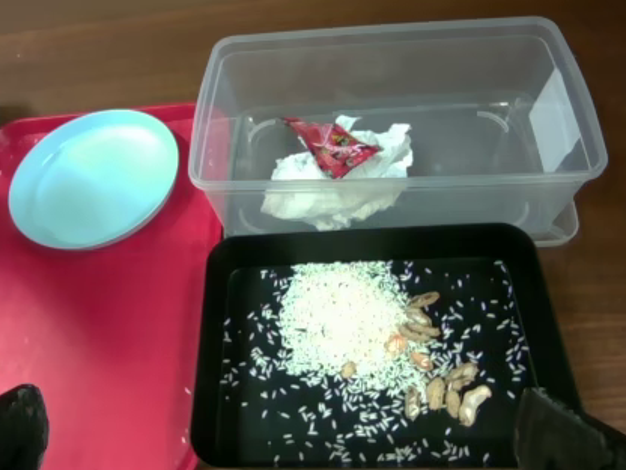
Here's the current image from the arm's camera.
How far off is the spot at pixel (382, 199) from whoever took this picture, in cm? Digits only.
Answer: 39.7
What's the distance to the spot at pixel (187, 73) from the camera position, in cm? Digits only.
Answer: 60.1
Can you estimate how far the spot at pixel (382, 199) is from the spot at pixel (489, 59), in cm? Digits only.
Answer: 19.9
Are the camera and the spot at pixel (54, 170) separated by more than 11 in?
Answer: Yes
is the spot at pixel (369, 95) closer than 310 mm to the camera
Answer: No
